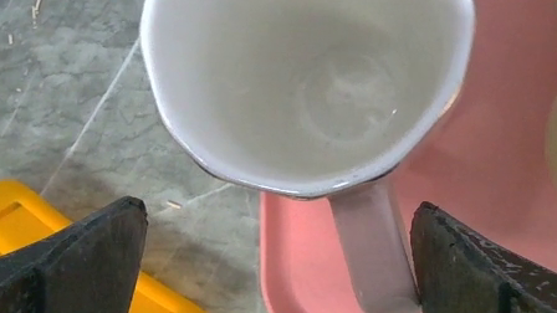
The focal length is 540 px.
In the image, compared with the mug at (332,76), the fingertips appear lower.
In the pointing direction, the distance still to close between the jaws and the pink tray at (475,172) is 53 mm.
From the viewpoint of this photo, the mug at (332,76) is 222 mm away.
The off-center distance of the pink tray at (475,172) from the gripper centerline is 80 mm to the right.
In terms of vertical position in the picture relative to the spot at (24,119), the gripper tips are further down.
